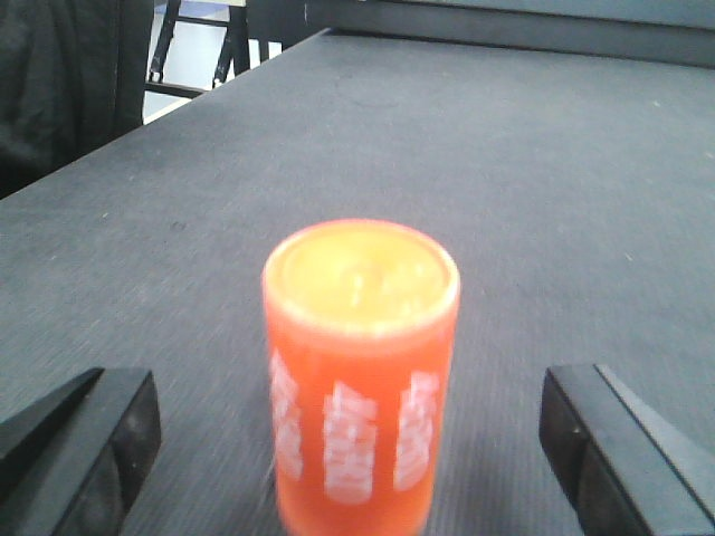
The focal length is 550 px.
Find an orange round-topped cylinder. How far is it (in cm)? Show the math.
Pixel: (361, 293)
Edges: (270, 377), (447, 377)
Size in pixels = 447 − 270 = 177 px
True size ≈ 3.7 cm
Distance = focal length × true size / size in pixels = 550 × 3.7 / 177 = 11.5 cm
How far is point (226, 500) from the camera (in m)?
0.14
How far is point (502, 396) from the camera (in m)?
0.19
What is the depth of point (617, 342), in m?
0.22
